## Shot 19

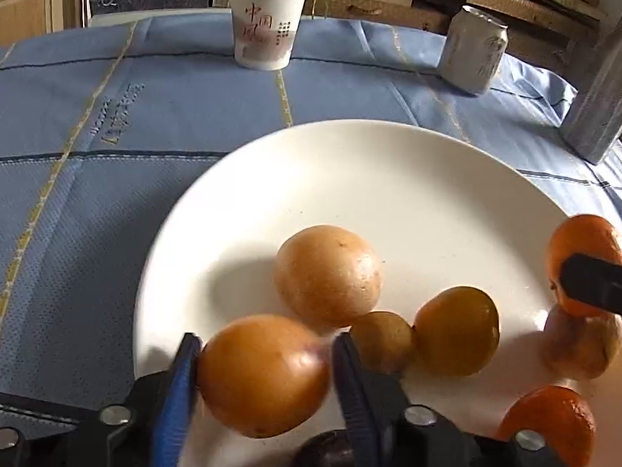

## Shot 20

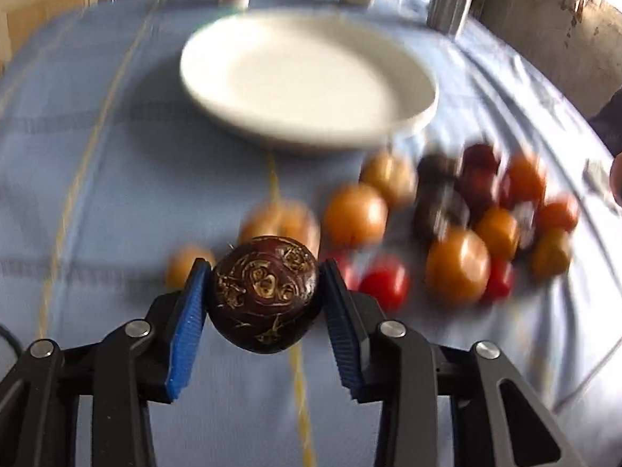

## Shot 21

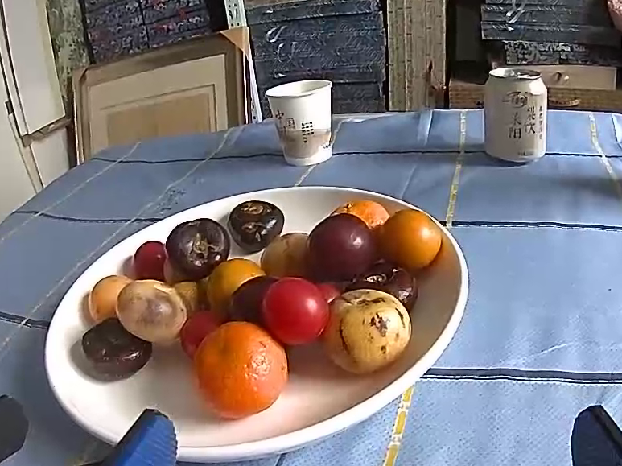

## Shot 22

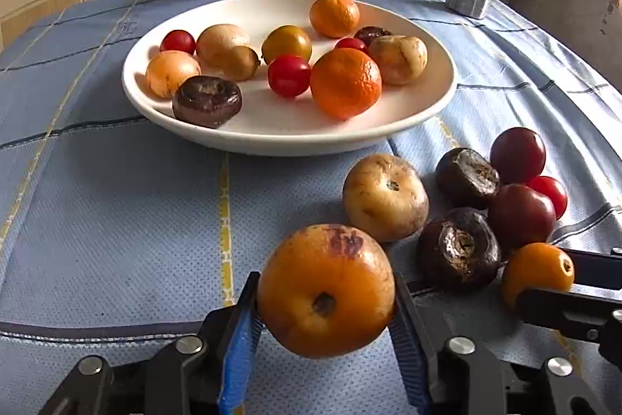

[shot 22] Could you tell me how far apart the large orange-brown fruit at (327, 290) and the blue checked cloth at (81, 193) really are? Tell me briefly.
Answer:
Roughly 174 mm.
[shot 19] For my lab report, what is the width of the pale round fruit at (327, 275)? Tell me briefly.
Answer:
It's about 42 mm across.
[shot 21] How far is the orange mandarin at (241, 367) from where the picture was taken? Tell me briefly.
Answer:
Looks like 211 mm.
